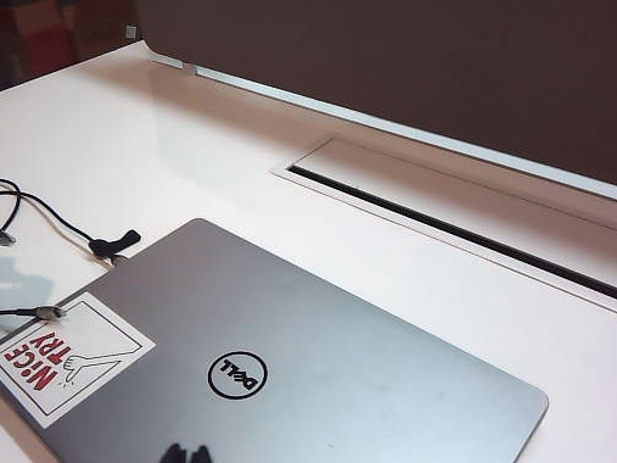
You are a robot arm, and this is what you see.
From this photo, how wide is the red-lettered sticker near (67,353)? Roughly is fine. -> Approximately 0.09 meters
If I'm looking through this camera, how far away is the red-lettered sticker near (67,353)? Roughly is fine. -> Approximately 0.40 meters
